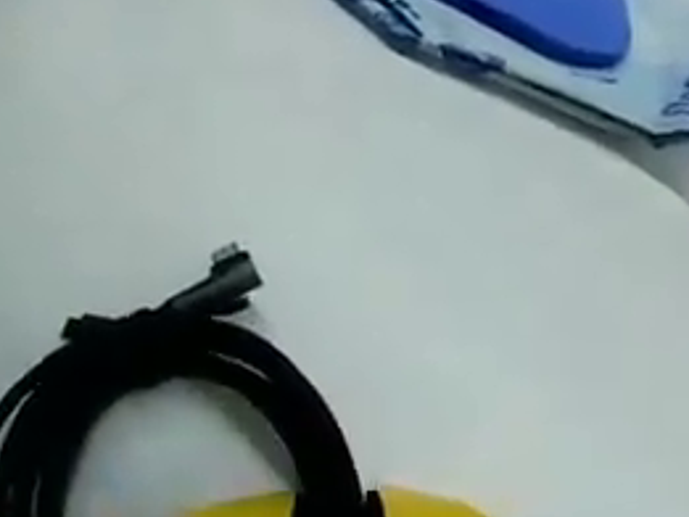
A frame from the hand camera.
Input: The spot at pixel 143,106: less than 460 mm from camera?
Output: Yes
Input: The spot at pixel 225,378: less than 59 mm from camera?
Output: No
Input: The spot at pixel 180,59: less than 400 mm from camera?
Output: Yes
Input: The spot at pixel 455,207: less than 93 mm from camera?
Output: No
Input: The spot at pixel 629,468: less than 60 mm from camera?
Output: No
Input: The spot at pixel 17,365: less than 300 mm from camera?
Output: Yes
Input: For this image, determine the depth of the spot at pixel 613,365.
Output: About 141 mm.
